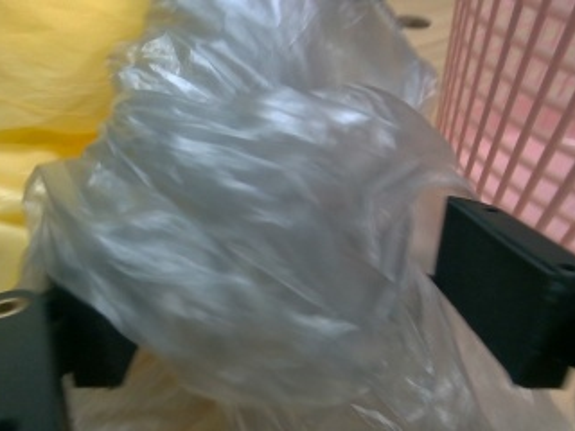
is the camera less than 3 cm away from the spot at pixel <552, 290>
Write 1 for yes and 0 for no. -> 0
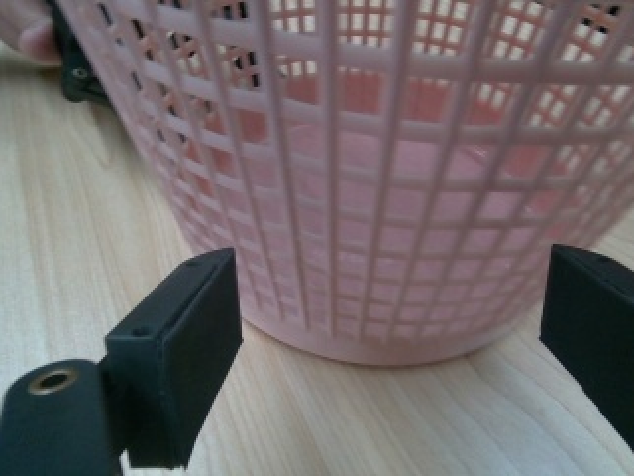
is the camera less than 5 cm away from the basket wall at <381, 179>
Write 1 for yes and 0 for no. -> 0
